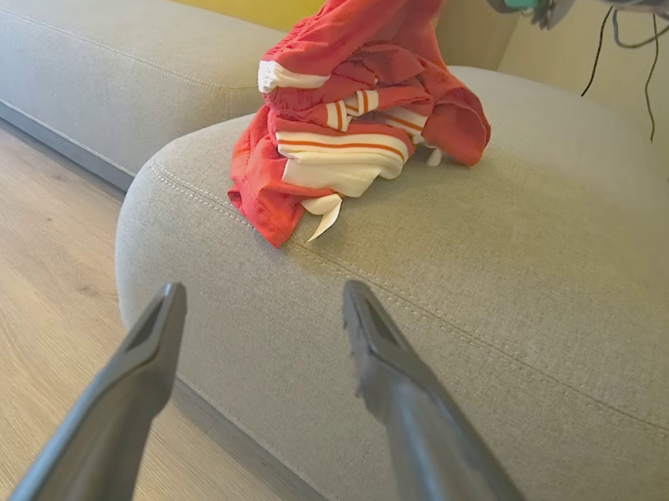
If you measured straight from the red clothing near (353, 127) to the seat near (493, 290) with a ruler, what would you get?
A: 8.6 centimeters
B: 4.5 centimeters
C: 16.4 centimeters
C

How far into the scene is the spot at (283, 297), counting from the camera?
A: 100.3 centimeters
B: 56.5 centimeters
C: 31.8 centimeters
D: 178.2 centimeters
C

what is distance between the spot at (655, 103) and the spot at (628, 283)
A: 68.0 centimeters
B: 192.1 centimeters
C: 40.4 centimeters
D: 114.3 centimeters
D

